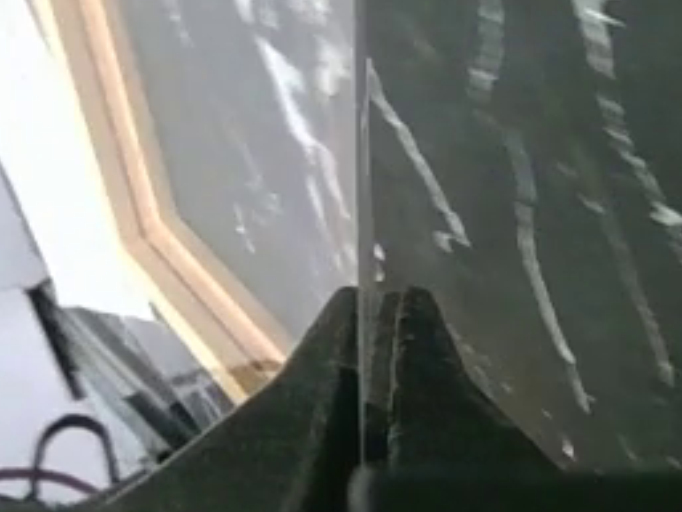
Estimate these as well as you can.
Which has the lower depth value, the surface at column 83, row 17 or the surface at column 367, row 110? surface at column 367, row 110
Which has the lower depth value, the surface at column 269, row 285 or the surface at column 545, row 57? surface at column 545, row 57
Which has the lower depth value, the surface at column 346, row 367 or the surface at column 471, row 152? surface at column 346, row 367
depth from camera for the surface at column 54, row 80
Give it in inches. 19.4
